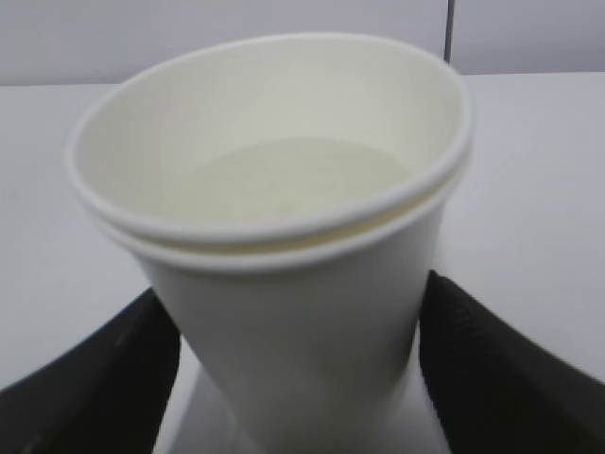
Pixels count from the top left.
What depth would a depth sensor at the camera report for the surface at <289, 91>? Give it in cm. Answer in JSON. Answer: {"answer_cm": 12.2}
Depth ordering question: the surface at <265, 22> in front of the surface at <488, 314> relative to the camera? Answer in JSON. Answer: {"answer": false}
Please determine how far apart the surface at <289, 91> and the surface at <105, 438> are. Give it in cm. Answer in JSON. Answer: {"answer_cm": 8.7}
What depth would a depth sensor at the camera report for the surface at <551, 193>? Give it in cm. Answer in JSON. Answer: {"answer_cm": 19.6}
i need the depth for the surface at <190, 41>
Give it in cm. Answer in JSON. Answer: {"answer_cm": 33.2}
How far from the camera would you say the surface at <252, 57> is? Give it in cm. Answer in JSON. Answer: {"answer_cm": 11.8}
